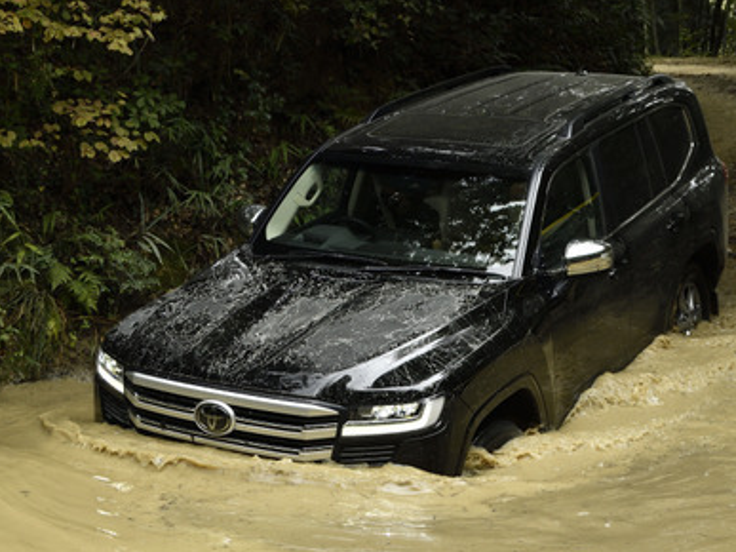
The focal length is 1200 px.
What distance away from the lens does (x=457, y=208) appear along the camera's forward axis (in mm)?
6173

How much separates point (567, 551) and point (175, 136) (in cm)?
620

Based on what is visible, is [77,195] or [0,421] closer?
[0,421]

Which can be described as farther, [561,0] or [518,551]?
[561,0]

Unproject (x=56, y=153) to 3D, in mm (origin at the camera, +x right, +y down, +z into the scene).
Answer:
(-2445, -961, 9389)

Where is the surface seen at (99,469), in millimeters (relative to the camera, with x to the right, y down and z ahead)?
(-1198, 862, 5331)

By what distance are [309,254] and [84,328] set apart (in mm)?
3001

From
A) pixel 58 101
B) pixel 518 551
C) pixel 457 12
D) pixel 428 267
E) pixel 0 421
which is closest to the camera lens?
pixel 518 551

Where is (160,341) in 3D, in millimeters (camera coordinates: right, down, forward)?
(-950, 301, 5478)

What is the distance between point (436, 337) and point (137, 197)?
550 centimetres

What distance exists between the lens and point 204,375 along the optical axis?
17.0ft

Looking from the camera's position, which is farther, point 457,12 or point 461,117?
point 457,12

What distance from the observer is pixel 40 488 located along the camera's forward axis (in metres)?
5.26

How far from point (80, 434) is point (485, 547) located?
213cm

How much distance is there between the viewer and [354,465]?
4981mm

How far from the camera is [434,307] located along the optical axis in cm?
554

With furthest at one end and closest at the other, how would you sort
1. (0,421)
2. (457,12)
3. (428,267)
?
(457,12) → (0,421) → (428,267)

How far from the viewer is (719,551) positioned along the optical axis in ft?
14.8

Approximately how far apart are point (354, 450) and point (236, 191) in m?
5.95

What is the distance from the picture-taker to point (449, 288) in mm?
5753

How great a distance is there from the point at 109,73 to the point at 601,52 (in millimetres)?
8684

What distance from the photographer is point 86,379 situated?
8336 mm

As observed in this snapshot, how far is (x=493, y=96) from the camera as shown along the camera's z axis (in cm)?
741
